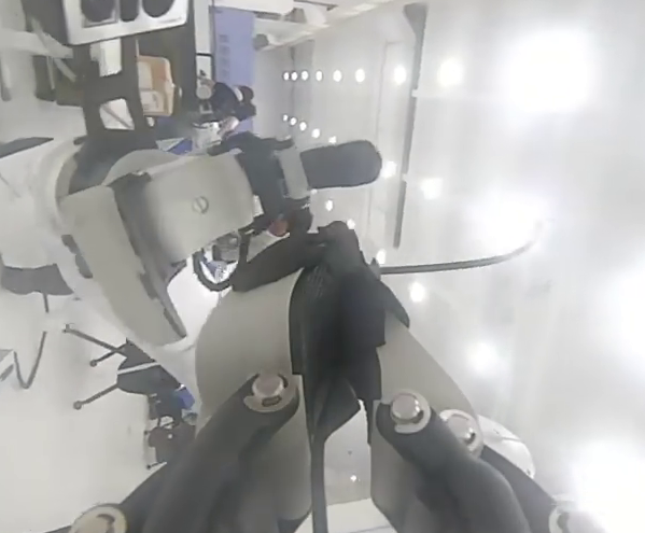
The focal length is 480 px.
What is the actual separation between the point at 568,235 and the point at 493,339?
1.411m

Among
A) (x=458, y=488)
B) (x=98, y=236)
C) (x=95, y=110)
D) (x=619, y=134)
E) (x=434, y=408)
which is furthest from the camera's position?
(x=619, y=134)

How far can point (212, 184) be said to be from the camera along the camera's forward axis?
22.3 cm

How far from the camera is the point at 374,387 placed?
105 millimetres

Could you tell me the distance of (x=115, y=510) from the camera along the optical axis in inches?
3.02

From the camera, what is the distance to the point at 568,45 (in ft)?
14.578

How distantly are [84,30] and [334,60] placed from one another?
7371 millimetres

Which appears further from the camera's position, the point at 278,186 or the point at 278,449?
the point at 278,186

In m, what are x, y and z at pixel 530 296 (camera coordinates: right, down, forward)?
(2.172, 0.331, 4.837)

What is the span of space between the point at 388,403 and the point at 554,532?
0.114ft

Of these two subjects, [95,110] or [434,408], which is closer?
[434,408]

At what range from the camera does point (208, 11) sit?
5.515 metres

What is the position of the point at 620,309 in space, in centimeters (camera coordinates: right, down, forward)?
(259.8, 38.8, 399.6)

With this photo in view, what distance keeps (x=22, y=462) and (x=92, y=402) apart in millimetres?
991

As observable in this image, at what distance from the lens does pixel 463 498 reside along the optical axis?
0.240ft

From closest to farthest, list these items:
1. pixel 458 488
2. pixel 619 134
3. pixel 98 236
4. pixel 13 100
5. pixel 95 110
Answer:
pixel 458 488, pixel 98 236, pixel 95 110, pixel 13 100, pixel 619 134

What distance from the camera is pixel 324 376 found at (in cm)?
11.8

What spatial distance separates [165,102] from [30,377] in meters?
1.487

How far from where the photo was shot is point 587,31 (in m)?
4.275

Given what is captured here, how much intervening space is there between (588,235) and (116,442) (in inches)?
172.89

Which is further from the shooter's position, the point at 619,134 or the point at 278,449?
the point at 619,134

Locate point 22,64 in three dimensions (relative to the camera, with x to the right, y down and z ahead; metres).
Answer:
(-1.471, -0.987, 2.515)

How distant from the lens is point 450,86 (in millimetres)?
5708
